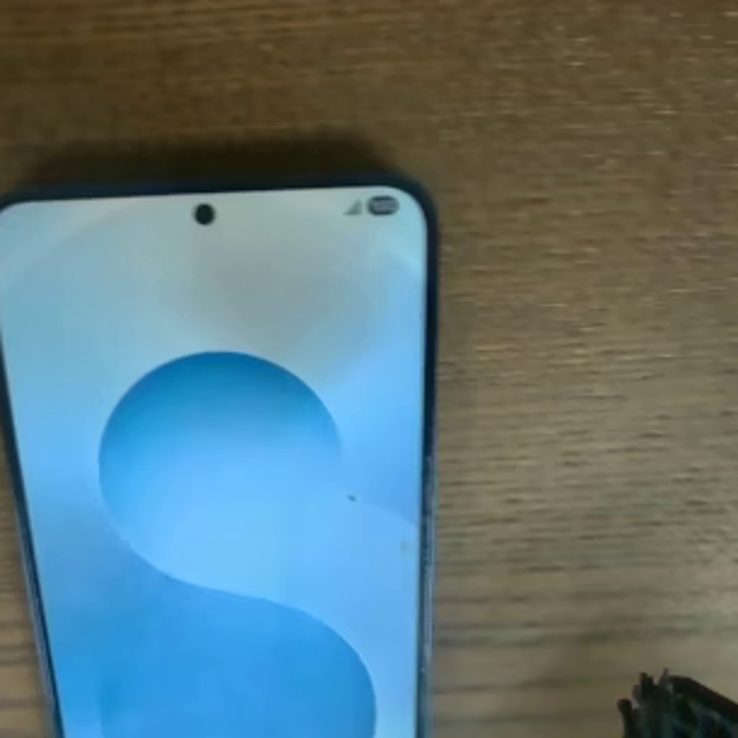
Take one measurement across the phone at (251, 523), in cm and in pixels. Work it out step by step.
Physical size ~ 7.6 cm
Endpoints: (20, 523), (430, 523)
Size in the image = 430 - 20 = 410 px
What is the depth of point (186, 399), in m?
0.14
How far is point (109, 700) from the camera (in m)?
0.16
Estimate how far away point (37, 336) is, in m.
0.13
